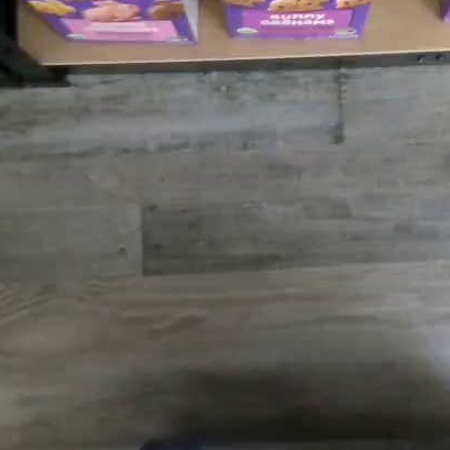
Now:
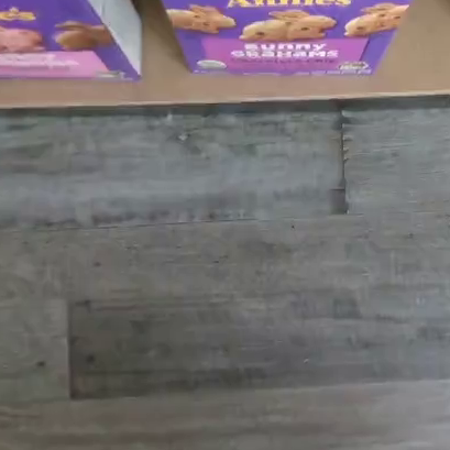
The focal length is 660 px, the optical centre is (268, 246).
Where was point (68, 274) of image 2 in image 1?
[141, 187]
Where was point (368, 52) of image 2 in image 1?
[353, 20]
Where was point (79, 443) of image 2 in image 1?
[150, 307]
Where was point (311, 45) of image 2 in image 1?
[315, 15]
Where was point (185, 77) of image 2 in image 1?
[228, 41]
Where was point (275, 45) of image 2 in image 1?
[291, 15]
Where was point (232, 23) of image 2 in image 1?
[263, 0]
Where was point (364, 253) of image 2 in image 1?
[355, 172]
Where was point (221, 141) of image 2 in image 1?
[251, 91]
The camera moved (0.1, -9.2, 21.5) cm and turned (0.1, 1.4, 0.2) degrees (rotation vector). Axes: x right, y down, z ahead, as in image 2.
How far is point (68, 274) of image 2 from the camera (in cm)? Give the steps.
Match in image 1: (141, 187)
Lens distortion: small
Corrected for the turn = (141, 187) rotated by (-0.1, -1.4, -0.2) degrees = (124, 188)
Shift in y = 188 - 274 = -86 px
Pixels from centre = 188 - 246 = -58 px
Depth = (focal length × move down - pixels from centre × move ahead) / shift = (660 × (-9.2) - (-58) × 21.5) / (-86) = (-6072 - (-1247)) / (-86) = -4825 / (-86) = 56.1 cm
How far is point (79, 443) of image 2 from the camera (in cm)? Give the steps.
Match in image 1: (150, 307)
Lens distortion: small
Corrected for the turn = (150, 307) rotated by (-0.1, -1.4, -0.2) degrees = (133, 309)
Shift in y = 309 - 443 = -134 px
Pixels from centre = 309 - 246 = 63 px
Depth = (focal length × move down - pixels from centre × move ahead) / shift = (660 × (-9.2) - 63 × 21.5) / (-134) = (-6072 - 1354.5) / (-134) = -7426.5 / (-134) = 55.4 cm
